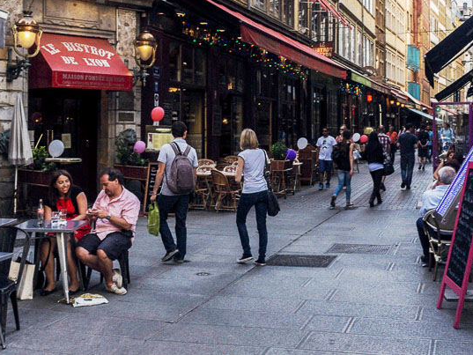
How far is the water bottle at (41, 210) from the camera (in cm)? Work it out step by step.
Opposite edges: (41, 198), (41, 225)
Actual span: about 28.5 cm
Apparent span = 225 - 198 = 27 px
Focal length: about 690 px
Distance from the camera = focal length * actual span / apparent span = 690 * 28.5 / 27 = 728.3 cm
